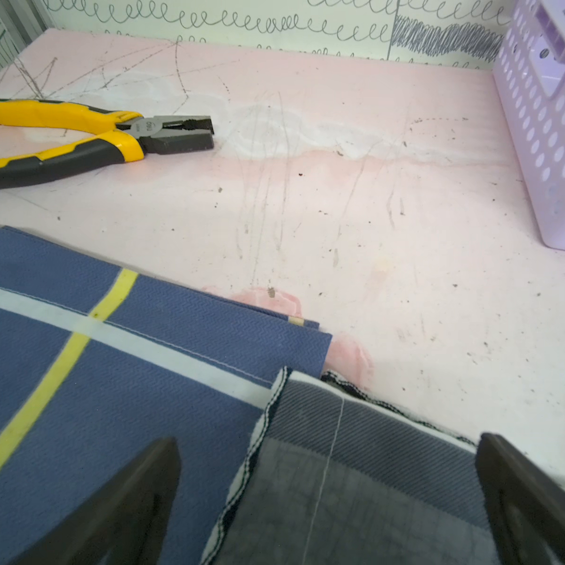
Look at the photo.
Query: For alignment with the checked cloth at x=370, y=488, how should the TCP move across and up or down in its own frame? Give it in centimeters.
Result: The gripper should go 1.5 centimeters right and 2.7 centimeters down.
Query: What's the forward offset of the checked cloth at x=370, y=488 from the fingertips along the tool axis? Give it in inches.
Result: The checked cloth at x=370, y=488: 0.3 inches.
